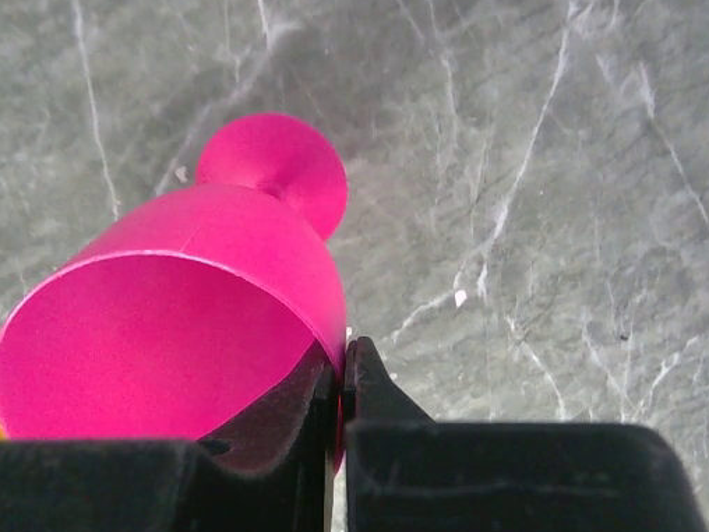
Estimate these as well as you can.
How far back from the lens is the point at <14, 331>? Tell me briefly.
Somewhere near 13.3 centimetres.
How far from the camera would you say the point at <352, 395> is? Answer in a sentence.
The point at <352, 395> sits about 10.0 centimetres away.
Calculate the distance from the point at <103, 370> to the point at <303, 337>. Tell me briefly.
Best guess: 6.3 centimetres.
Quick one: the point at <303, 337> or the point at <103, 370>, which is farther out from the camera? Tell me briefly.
the point at <303, 337>
